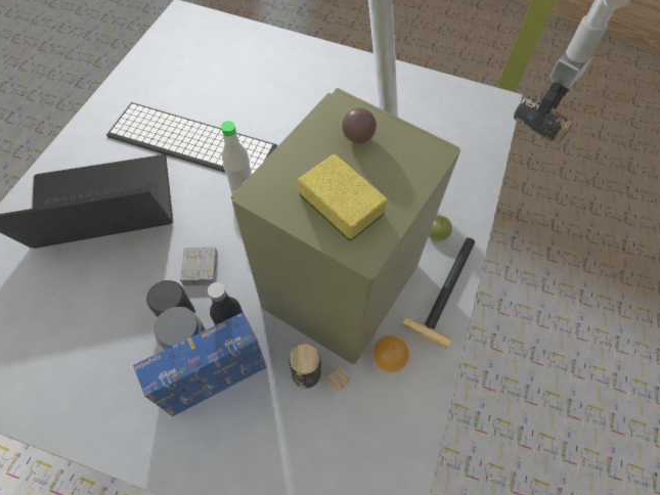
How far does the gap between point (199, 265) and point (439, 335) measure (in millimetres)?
564

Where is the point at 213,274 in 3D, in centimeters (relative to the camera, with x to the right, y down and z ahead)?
(-26.2, 6.2, 110.6)

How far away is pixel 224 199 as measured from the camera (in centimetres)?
124.6

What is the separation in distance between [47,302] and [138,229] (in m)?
0.250

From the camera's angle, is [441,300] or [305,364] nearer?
[305,364]

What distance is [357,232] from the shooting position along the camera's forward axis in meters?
0.703

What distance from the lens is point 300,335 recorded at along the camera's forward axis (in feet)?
3.498

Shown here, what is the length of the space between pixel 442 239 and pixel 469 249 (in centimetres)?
6.8

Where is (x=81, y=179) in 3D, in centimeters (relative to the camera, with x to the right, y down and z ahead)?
(-62.2, -17.0, 125.5)

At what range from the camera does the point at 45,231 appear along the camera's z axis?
1086 mm

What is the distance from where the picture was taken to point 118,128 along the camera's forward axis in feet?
4.387

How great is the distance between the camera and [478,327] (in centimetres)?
196.5

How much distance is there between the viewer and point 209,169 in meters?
1.295

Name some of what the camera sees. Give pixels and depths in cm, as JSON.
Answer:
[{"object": "keyboard", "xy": [182, 137], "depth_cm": 132.5}, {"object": "jar", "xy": [305, 365], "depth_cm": 91.2}, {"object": "sponge", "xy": [342, 196], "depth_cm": 70.0}, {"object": "box", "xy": [201, 365], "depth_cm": 85.2}]

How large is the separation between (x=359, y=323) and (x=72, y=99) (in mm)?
2374

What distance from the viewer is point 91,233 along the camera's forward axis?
3.786 ft

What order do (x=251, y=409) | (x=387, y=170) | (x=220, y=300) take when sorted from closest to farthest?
(x=387, y=170)
(x=220, y=300)
(x=251, y=409)
